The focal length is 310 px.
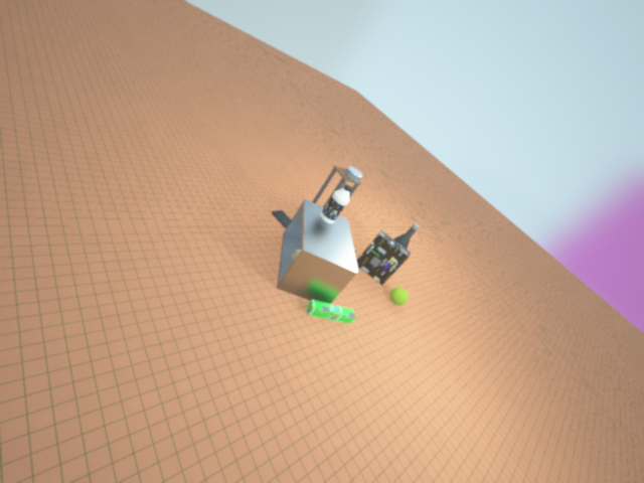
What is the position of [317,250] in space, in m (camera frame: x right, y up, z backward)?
(-0.015, -0.029, -1.051)

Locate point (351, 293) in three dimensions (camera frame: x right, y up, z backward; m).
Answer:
(0.125, -0.218, -1.318)

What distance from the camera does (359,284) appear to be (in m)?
1.398

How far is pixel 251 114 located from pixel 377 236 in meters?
1.450

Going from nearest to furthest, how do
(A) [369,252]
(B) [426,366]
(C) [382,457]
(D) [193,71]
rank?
1. (C) [382,457]
2. (B) [426,366]
3. (A) [369,252]
4. (D) [193,71]

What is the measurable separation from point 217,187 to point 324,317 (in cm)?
73.1

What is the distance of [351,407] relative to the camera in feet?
2.998

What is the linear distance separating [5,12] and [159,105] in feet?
2.582

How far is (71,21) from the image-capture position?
181.9 cm

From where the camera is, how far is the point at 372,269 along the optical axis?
1.474 meters

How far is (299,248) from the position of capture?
1.336 meters

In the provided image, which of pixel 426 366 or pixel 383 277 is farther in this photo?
pixel 383 277

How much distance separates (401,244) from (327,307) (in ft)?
1.779

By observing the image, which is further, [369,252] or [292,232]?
[369,252]

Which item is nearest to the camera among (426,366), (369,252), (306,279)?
(306,279)

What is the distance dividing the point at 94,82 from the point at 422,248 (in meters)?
2.012

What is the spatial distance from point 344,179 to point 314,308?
671 mm

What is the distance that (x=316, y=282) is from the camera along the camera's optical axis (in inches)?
43.10

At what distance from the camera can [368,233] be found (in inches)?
71.93

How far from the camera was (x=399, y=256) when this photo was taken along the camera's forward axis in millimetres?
1400

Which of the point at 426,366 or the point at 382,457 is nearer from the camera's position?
the point at 382,457

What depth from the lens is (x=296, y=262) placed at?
3.399ft

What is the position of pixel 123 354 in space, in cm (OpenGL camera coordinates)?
(-44.5, -25.4, -70.2)
